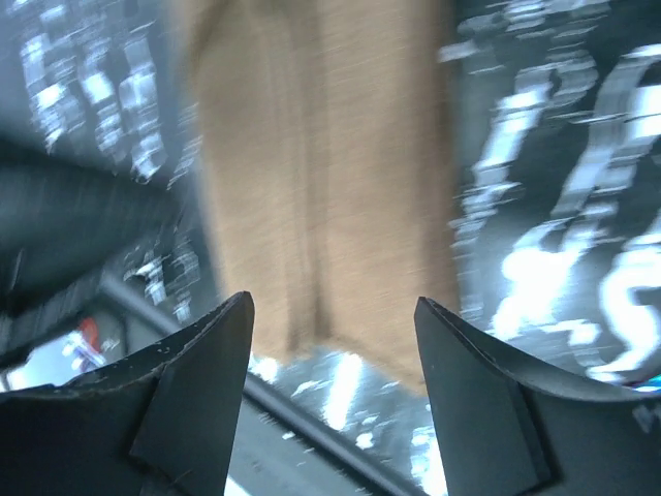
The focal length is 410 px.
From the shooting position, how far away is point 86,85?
1.085ft

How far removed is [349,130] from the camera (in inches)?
8.20

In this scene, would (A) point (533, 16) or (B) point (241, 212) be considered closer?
(A) point (533, 16)

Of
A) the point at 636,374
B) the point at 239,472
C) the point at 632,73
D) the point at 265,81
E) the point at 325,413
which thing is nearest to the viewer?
the point at 632,73

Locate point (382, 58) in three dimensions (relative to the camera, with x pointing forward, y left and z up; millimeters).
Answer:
(191, -23, 92)

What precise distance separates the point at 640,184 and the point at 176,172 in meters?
0.283

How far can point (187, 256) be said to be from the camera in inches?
13.08

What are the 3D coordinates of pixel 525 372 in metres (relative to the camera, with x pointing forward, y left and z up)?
(0.077, -0.037, -0.023)

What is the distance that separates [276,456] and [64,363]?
40.1 cm

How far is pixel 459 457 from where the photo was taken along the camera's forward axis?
0.098 metres

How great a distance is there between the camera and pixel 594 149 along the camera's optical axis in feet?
0.523

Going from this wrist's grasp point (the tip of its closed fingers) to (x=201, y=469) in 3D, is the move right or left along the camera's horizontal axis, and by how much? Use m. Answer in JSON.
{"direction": "left", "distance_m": 0.031}

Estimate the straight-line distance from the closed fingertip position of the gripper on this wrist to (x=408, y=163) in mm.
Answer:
91

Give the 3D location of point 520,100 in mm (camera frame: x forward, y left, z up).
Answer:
(168, -78, 63)

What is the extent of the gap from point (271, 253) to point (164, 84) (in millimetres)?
143

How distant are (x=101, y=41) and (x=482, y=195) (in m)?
0.301

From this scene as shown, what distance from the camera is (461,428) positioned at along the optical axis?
0.096m

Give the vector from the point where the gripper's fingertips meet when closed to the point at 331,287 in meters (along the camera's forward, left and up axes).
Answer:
(0.098, 0.000, -0.002)

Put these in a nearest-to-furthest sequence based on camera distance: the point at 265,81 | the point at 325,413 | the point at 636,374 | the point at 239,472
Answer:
the point at 636,374
the point at 265,81
the point at 325,413
the point at 239,472

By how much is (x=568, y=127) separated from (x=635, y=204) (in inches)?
1.57

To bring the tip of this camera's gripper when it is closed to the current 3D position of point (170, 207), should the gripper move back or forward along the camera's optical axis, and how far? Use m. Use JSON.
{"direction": "forward", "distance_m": 0.026}

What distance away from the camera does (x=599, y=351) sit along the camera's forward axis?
0.183m

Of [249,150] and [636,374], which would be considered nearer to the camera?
[636,374]

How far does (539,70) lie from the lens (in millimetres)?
161

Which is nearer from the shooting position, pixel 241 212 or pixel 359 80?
pixel 359 80

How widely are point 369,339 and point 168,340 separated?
6.27 inches

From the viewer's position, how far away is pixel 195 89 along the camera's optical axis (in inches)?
9.12
